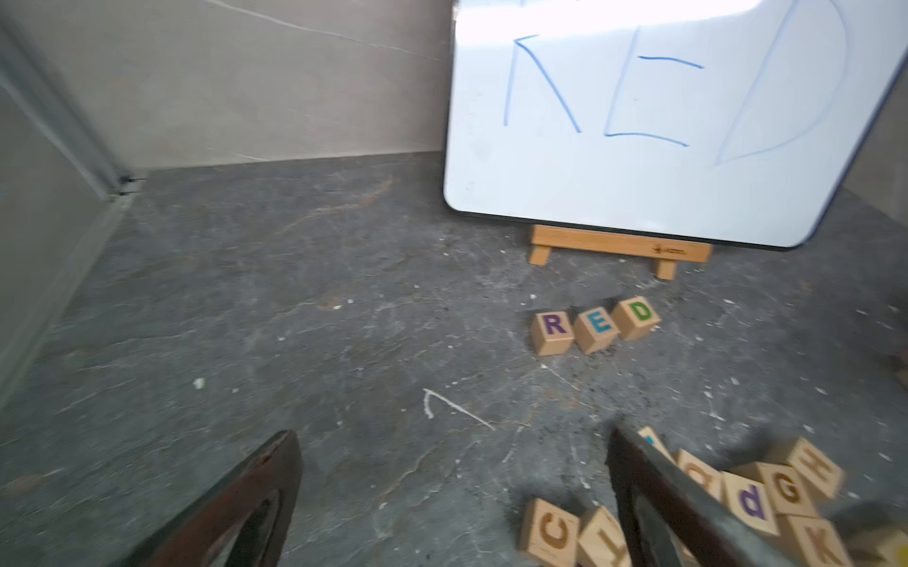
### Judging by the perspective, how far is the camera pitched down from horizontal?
approximately 53 degrees

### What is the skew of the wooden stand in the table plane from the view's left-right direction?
approximately 2 degrees

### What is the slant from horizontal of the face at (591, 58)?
approximately 62 degrees

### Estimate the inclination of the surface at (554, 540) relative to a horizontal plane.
approximately 2 degrees

